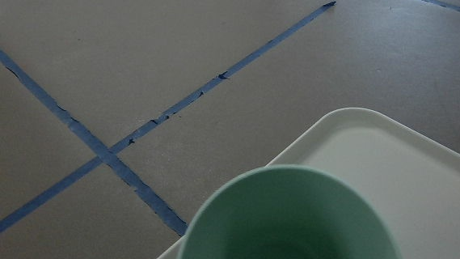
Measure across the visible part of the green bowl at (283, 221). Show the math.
Actual size: about 8.5 cm
Edge pixels: (192, 221), (381, 221)
Size in pixels = 381 - 192 = 189 px
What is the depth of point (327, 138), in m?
0.291
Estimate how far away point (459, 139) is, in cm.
28.7
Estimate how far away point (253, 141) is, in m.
0.298
